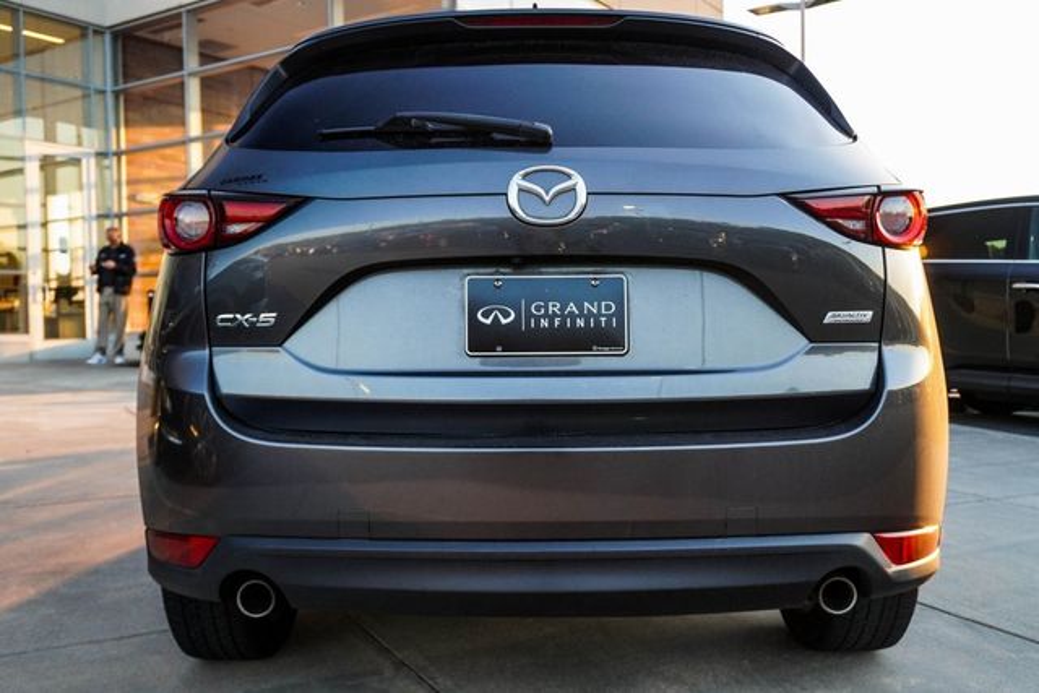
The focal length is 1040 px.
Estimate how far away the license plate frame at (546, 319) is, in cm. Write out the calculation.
Endpoints: (466, 316), (629, 314)
Actual size ≈ 30.9 cm
Size in pixels = √((629 − 466)² + (316 − 314)²) = 163 px
Depth = focal length × actual size / size in pixels = 1040 × 30.9 / 163 = 197.2 cm
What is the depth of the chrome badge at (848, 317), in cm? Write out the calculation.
Endpoints: (824, 317), (873, 317)
Actual size ≈ 9.3 cm
Size in pixels = 873 − 824 = 49 px
Depth = focal length × actual size / size in pixels = 1040 × 9.3 / 49 = 197.4 cm
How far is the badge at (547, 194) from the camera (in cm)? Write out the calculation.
Endpoints: (505, 195), (588, 195)
Actual size ≈ 15.4 cm
Size in pixels = 588 − 505 = 83 px
Depth = focal length × actual size / size in pixels = 1040 × 15.4 / 83 = 193.0 cm
